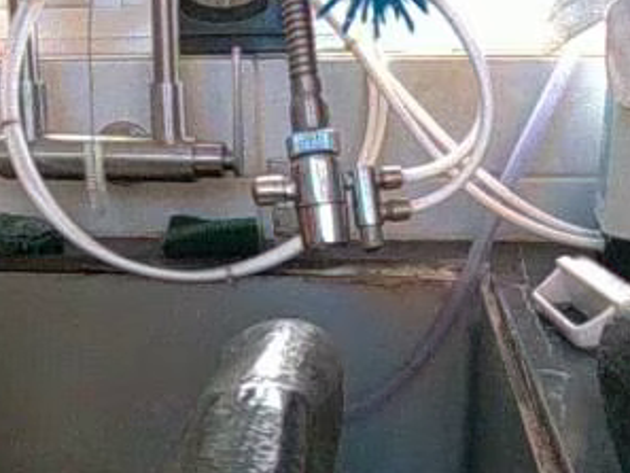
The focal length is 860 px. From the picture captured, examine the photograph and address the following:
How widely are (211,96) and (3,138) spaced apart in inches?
5.43

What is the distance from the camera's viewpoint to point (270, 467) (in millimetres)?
64

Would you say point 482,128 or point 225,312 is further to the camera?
point 225,312

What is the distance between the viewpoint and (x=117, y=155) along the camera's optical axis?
55.3cm

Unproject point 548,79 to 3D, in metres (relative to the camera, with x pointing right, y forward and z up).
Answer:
(0.147, 0.545, 0.098)

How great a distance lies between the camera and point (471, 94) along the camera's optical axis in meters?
0.562

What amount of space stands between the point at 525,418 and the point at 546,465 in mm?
40

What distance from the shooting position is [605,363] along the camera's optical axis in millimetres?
97

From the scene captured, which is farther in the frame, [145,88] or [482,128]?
[145,88]

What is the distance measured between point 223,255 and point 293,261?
1.80 inches

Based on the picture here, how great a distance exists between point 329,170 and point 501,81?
8.57 inches

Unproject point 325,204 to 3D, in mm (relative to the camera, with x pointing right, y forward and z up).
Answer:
(5, 386, 14)

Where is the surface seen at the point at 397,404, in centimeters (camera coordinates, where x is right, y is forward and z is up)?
(5.4, 54.8, -10.9)

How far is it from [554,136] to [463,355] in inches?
5.93

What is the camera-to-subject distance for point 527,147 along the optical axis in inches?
21.18

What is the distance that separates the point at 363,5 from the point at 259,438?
35.8cm

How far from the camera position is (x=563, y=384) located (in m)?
0.323

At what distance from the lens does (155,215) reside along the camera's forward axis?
598 mm

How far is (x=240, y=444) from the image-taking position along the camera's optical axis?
6.7 cm

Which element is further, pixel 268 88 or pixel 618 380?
pixel 268 88

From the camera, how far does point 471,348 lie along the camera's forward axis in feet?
1.712

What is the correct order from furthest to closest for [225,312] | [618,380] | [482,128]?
[225,312], [482,128], [618,380]

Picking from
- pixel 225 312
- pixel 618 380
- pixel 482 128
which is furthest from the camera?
pixel 225 312
